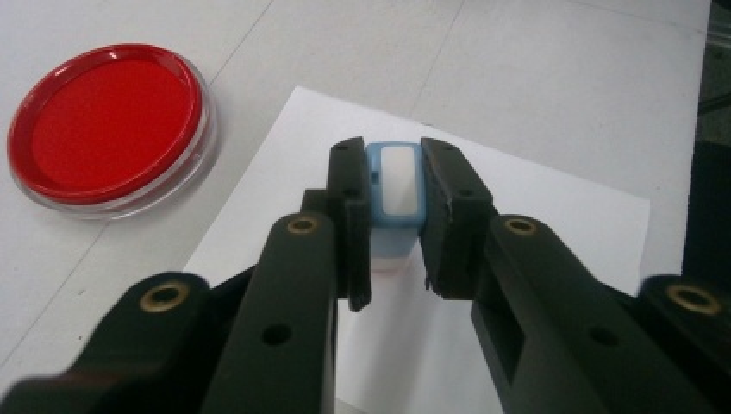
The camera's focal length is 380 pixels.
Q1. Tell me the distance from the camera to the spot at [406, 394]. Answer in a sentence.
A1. From where the picture was taken, the spot at [406, 394] is about 11.7 centimeters away.

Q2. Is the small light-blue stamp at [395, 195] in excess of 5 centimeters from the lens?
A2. yes

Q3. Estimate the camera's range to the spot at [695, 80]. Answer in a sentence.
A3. The spot at [695, 80] has a depth from the camera of 15.8 centimeters.

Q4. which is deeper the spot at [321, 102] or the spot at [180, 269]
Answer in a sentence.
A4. Of the two, the spot at [321, 102] and the spot at [180, 269], the farther is the spot at [321, 102].

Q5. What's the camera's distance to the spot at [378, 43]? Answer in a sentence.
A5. The z-distance from the camera to the spot at [378, 43] is 17.5 centimeters.

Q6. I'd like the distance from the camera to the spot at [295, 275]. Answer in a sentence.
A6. The spot at [295, 275] lies at roughly 6.5 centimeters from the camera.

